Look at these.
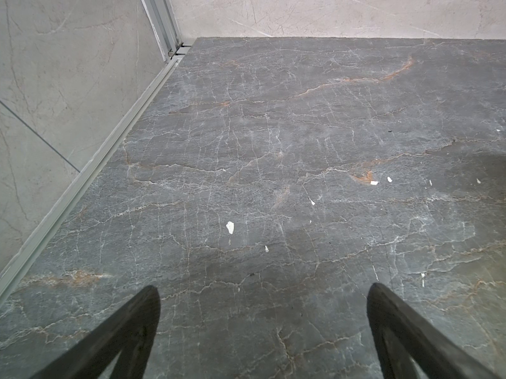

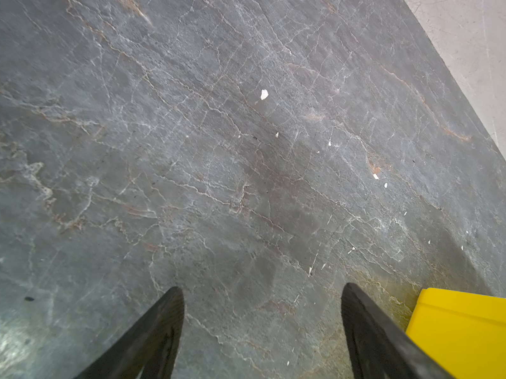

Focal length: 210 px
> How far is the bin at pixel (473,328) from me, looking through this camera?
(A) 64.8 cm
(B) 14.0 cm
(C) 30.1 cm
(B)
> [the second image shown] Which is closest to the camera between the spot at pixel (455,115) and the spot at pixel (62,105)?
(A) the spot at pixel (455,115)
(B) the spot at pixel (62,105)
(B)
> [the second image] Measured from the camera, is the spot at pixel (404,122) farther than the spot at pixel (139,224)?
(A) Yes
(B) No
(A)
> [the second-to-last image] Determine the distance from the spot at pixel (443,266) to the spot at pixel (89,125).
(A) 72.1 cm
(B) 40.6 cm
(B)
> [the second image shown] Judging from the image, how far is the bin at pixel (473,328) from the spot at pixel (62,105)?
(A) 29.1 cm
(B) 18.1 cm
(A)
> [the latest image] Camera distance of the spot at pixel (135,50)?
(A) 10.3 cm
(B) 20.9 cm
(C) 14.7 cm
(C)
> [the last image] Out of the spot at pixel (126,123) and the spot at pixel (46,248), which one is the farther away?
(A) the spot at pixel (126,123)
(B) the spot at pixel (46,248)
(A)
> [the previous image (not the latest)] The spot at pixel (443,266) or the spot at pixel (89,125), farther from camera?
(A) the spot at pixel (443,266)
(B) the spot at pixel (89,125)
(B)
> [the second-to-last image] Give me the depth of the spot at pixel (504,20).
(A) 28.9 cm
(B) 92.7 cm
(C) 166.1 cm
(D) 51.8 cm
(A)
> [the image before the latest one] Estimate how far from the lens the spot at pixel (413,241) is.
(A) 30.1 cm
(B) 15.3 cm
(B)
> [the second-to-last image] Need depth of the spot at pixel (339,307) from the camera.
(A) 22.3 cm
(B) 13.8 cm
(B)
